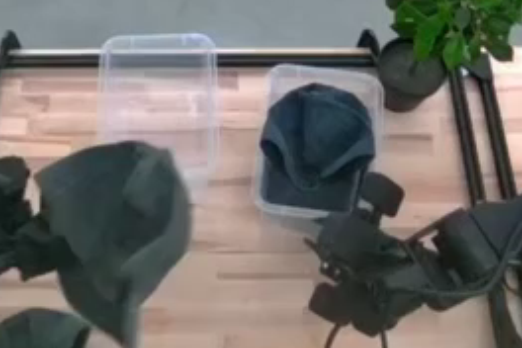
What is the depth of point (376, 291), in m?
0.630
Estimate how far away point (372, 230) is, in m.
0.722
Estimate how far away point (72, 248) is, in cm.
62.9
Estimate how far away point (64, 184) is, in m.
0.717
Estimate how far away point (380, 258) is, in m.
0.717
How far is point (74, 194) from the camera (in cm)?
73.2
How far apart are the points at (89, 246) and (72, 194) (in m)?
0.119
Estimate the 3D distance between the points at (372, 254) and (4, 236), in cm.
40.4
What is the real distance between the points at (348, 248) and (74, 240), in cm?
30.5
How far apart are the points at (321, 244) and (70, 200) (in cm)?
29.4
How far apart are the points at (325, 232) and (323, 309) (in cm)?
9.5
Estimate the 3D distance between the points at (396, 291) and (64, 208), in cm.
37.1
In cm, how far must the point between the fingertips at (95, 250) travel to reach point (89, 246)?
0.8
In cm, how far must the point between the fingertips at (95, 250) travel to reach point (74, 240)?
2.4
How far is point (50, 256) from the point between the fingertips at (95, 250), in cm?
4.8
